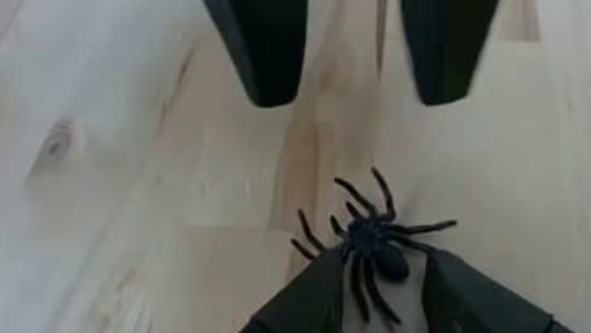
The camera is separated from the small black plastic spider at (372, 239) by 0.112 metres.
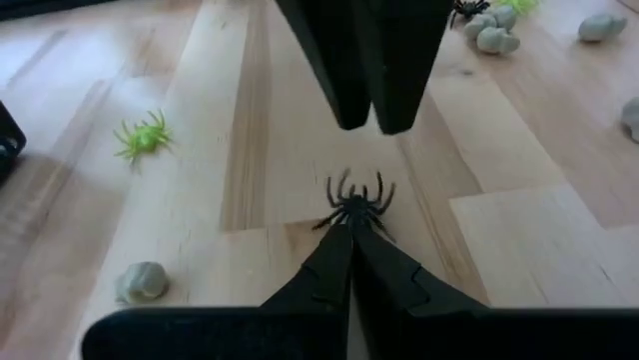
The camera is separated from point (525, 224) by 0.108 metres.
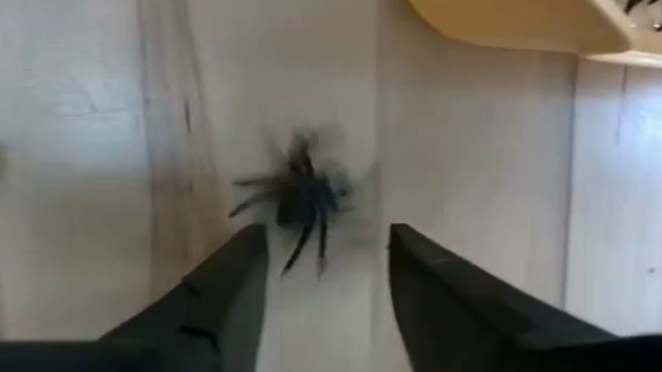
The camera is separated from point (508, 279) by 0.125 metres.
